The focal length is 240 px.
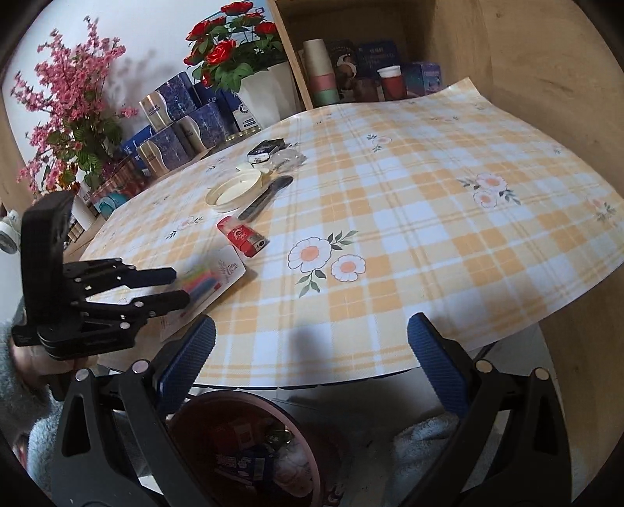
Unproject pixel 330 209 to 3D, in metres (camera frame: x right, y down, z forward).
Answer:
(0.018, -0.041, 0.240)

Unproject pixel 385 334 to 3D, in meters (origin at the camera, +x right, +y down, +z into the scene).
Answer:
(0.045, 0.052, 0.137)

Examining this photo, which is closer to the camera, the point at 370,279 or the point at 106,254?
the point at 370,279

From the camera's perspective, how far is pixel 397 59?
60.4 centimetres

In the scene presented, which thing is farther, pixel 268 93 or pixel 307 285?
pixel 268 93

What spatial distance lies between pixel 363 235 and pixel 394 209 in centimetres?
4.4

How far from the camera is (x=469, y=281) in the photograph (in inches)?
5.56

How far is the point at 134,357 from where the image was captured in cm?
17.3

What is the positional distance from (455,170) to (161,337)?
0.357 metres

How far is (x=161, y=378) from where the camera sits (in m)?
0.061

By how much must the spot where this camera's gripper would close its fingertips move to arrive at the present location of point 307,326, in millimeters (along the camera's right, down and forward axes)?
(-4, 15, 28)

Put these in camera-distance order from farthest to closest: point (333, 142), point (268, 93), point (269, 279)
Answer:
point (268, 93) → point (333, 142) → point (269, 279)

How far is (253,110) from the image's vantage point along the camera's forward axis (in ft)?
1.812

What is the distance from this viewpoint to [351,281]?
0.174 meters

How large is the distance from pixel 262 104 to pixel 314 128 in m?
0.192

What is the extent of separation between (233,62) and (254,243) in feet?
1.615

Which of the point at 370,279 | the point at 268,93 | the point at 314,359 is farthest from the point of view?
the point at 268,93

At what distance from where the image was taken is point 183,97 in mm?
622

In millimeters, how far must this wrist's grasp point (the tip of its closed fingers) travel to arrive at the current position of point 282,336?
42

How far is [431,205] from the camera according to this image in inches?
8.02

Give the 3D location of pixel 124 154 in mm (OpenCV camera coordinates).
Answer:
(-881, -448, 799)

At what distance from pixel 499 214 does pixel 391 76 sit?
523mm

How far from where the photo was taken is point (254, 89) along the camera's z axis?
48.9 centimetres

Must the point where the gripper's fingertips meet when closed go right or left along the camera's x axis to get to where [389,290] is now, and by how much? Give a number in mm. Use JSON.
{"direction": "right", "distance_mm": 52}

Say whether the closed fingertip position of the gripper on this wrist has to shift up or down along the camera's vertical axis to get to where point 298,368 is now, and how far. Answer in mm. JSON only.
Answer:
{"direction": "down", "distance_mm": 38}

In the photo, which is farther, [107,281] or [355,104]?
[355,104]

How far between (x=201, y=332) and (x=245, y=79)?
0.592 m
